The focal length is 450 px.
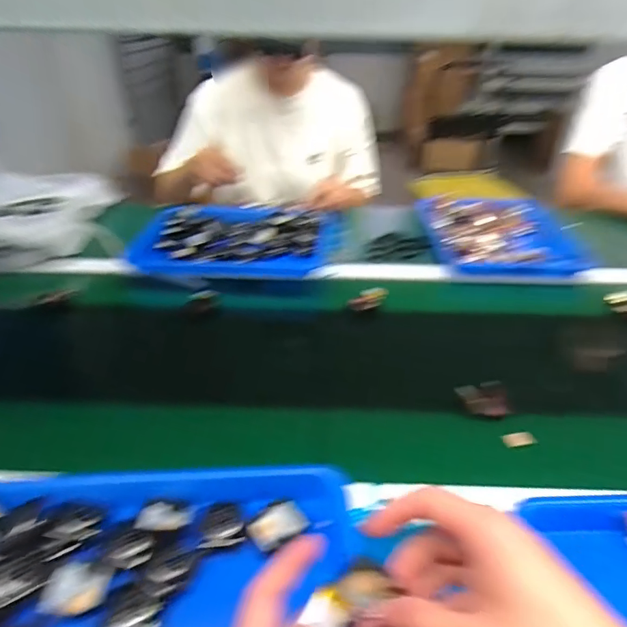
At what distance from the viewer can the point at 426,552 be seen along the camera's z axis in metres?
0.268

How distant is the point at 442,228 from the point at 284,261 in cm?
33.2

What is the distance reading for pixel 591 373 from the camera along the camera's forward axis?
1.269 metres

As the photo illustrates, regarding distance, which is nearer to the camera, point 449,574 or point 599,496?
point 449,574

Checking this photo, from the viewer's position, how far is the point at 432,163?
8.237 ft

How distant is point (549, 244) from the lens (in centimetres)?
76.4

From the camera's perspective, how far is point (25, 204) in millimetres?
783

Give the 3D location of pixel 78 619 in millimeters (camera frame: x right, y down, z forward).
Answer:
(-169, 220, 323)

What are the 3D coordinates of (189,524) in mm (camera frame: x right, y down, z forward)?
(-105, 179, 380)

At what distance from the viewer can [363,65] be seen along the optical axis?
8.420 feet

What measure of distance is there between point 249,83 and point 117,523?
87.2cm

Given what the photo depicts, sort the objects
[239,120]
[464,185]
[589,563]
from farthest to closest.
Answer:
[464,185], [239,120], [589,563]

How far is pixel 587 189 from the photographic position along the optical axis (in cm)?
106.3

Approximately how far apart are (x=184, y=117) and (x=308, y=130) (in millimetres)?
281

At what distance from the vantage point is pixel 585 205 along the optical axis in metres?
1.075

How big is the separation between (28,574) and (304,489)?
223 mm

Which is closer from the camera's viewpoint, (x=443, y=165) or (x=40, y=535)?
(x=40, y=535)

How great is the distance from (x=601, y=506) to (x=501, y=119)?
7.797 ft

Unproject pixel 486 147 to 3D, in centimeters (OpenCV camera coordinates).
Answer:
(93.3, -89.3, 242.1)

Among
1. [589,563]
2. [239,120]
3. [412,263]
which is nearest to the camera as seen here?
[589,563]

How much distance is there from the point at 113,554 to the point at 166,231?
56.8 cm

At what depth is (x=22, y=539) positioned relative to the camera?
1.174ft

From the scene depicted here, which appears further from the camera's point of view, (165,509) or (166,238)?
(166,238)
